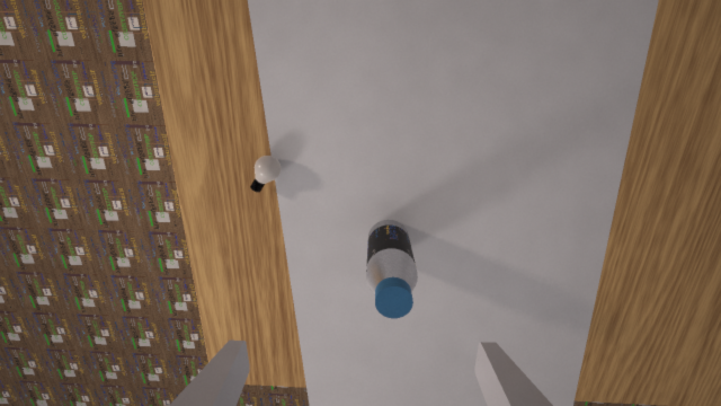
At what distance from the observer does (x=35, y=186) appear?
51.69 inches

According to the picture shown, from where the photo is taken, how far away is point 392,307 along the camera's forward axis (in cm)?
25.2

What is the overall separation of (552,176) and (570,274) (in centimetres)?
12.3

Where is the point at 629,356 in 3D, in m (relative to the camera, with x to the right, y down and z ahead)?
(0.336, 0.193, 0.399)

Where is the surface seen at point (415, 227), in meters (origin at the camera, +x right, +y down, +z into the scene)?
(0.061, 0.027, 0.354)

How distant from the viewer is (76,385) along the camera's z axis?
1675 millimetres

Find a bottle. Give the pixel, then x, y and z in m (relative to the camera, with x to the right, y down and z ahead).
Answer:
(391, 268), at (0.026, 0.055, 0.265)

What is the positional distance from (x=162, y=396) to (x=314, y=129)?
1998 mm

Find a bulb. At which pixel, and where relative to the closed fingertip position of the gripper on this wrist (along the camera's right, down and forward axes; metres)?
(265,171), offset (-0.094, -0.093, 0.183)

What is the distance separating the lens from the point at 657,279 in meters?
0.362

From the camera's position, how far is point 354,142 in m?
0.327

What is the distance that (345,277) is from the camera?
38.0 cm

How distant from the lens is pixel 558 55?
0.960ft

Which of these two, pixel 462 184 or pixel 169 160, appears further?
pixel 169 160

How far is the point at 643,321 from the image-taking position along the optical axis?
0.382m

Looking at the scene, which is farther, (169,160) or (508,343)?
(169,160)

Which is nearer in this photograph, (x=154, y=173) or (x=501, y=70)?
(x=501, y=70)

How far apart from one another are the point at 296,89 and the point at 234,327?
30.6 cm

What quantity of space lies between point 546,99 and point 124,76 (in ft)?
4.544
